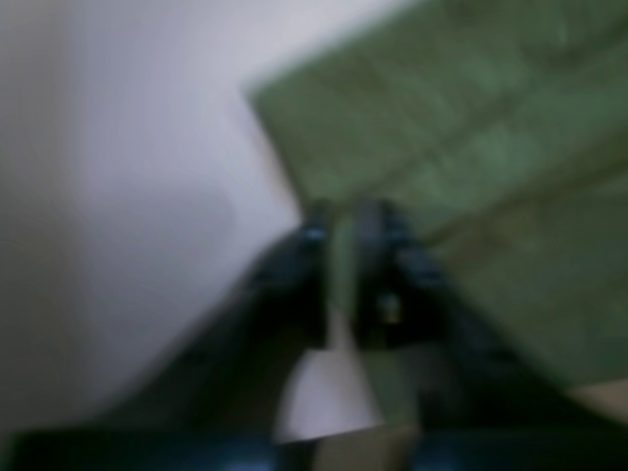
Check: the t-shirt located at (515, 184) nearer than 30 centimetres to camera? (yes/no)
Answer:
yes
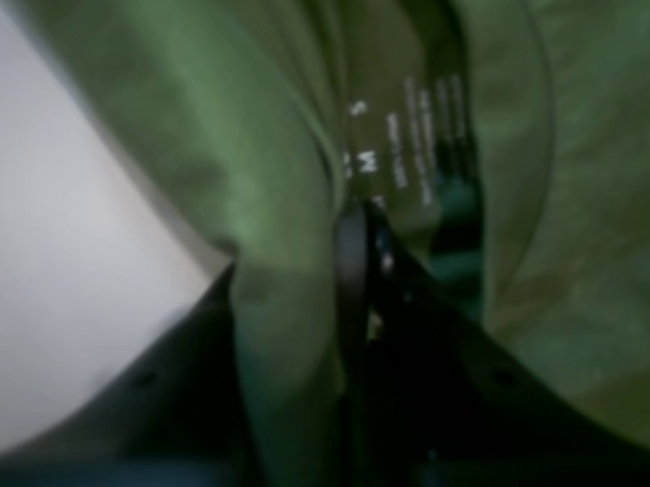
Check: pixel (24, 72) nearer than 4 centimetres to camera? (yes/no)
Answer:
no
